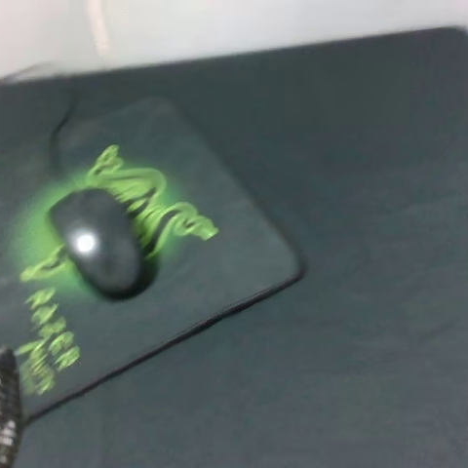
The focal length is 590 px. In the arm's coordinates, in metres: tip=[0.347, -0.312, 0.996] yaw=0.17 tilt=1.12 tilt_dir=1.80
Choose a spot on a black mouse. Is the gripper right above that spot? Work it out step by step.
Black mouse: pixel (99, 241)
Where the gripper would land: below the picture
Error right in the picture ≈ -0.109 m
Error up in the picture ≈ 0.231 m
Picture right, in the arm's axes = (cos(yaw), sin(yaw)) = (cos(0.17), sin(0.17)) = (0.986, 0.169)
Picture up, in the arm's axes = (-sin(yaw), cos(yaw)) = (-0.169, 0.986)
Move = error right × picture right + error up × picture up = -0.109 × (0.986, 0.169) + 0.231 × (-0.169, 0.986) = (-0.147, 0.209) m
Goal = tip + move = (0.347, -0.312) + (-0.147, 0.209) = (0.200, -0.103) m
Distance to move = √((-0.147)² + 0.209²) = 0.256 m
Lined up (within 0.02 m)? 0.256 ≥ 0.02, so no
